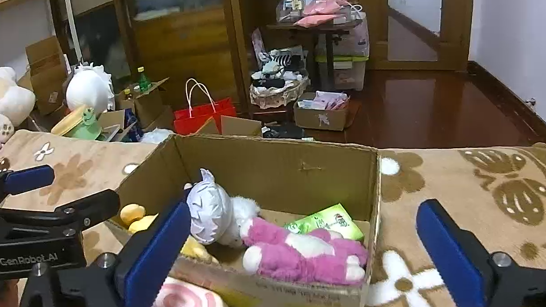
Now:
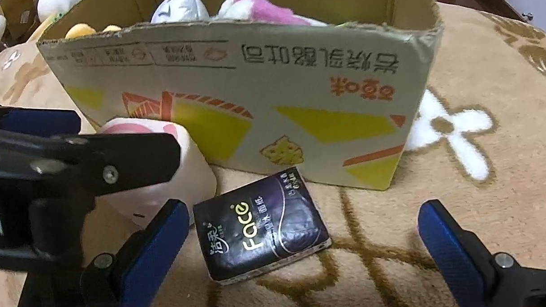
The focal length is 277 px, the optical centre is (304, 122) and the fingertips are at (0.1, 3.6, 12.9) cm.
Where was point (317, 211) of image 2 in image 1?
out of view
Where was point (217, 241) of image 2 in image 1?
out of view
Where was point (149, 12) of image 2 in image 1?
[182, 185]
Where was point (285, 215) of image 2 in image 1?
out of view
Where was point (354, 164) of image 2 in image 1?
out of view
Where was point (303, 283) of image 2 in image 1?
out of view
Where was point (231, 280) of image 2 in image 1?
out of view
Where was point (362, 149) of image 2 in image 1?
out of view
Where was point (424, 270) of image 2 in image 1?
out of view
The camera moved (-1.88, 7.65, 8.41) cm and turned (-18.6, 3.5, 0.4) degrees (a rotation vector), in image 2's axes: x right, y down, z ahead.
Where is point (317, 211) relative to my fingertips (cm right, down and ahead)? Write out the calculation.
In image 1: out of view, so can't triangulate
Depth: about 13.4 cm
Right of the camera = (x - centre x) * depth / focal length = (317 - 304) * 13.4 / 277 = 0.6 cm
Down from the camera = (y - centre y) * depth / focal length = (211 - 122) * 13.4 / 277 = 4.3 cm
Offset = (right, down, depth) - fingertips = (0.6, 4.3, 13.4) - (0.1, 3.6, 12.9) = (0.5, 0.7, 0.5) cm
Between the fingers? yes
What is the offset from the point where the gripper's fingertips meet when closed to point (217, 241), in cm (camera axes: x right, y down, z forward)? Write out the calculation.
In image 1: out of view, so can't triangulate
Depth: about 12.5 cm
Right of the camera: about -4.3 cm
Down from the camera: about 5.9 cm
Offset = (right, down, depth) - fingertips = (-4.3, 5.9, 12.5) - (0.1, 3.6, 12.9) = (-4.4, 2.3, -0.4) cm
Between the fingers? no
